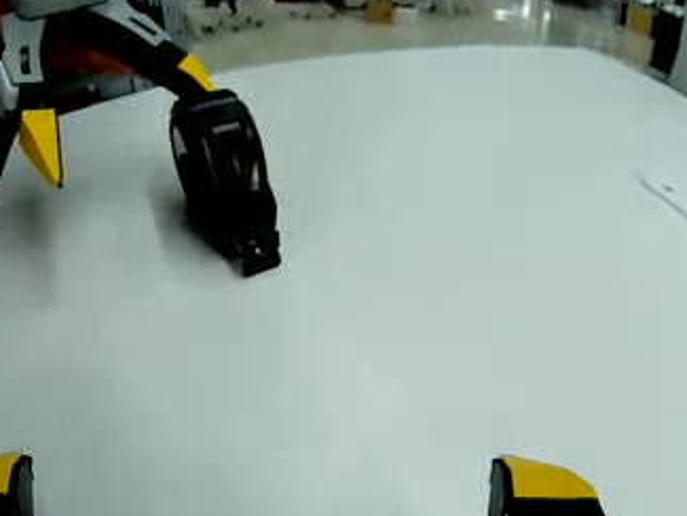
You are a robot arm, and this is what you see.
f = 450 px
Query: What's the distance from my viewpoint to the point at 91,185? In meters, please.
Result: About 0.342 meters from the camera.
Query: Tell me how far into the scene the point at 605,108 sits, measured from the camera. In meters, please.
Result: I'd estimate 0.500 meters.
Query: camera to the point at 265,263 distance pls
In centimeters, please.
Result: Maybe 26.0 centimeters.
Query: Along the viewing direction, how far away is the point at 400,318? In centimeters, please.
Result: It's 23.3 centimeters away.
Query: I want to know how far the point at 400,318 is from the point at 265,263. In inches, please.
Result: About 3.4 inches, straight-line.
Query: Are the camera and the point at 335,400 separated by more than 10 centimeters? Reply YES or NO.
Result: YES
